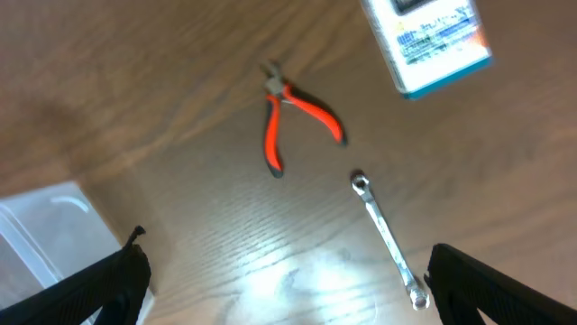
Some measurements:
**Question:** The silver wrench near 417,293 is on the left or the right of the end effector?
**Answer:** right

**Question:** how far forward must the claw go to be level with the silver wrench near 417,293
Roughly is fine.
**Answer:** 6 in

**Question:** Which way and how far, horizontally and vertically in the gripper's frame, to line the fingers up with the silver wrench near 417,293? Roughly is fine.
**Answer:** 6 in right, then 8 in down

